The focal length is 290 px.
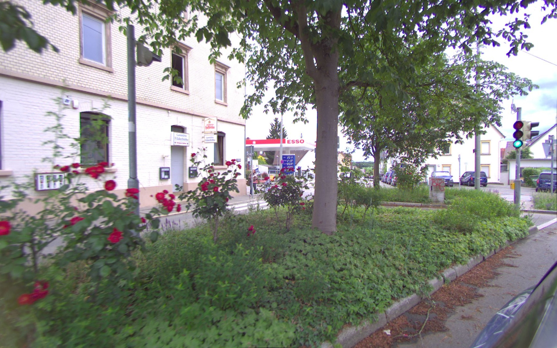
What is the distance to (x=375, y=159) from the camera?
15.2 m

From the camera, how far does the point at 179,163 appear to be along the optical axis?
13.9m

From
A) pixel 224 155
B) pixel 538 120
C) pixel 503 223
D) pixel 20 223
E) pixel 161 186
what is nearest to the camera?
pixel 503 223

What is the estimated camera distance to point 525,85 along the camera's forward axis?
743 centimetres

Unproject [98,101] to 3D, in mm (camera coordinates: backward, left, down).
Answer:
(-10093, 6188, -2340)

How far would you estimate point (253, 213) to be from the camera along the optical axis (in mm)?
7053

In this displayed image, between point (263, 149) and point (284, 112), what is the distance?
38.9 meters

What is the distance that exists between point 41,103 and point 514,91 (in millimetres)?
13046

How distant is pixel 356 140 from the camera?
14860mm

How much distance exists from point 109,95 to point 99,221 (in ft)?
14.5

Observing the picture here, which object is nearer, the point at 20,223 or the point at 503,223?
the point at 503,223

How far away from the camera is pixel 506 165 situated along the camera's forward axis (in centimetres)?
4558

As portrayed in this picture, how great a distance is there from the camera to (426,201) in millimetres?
12271

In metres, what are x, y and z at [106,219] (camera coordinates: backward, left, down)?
(-9.06, 5.30, 1.49)

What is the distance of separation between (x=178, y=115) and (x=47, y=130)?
214 inches

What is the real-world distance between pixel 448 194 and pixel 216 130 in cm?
1181

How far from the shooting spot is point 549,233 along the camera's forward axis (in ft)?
22.7

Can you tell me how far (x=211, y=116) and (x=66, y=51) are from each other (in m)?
14.1

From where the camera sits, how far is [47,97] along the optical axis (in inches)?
345

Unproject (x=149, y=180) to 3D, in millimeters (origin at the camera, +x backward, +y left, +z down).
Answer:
(-12088, 5247, 380)

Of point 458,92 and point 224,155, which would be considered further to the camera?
point 224,155

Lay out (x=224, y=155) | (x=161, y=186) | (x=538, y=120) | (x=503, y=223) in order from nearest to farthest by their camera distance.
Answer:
1. (x=503, y=223)
2. (x=538, y=120)
3. (x=161, y=186)
4. (x=224, y=155)
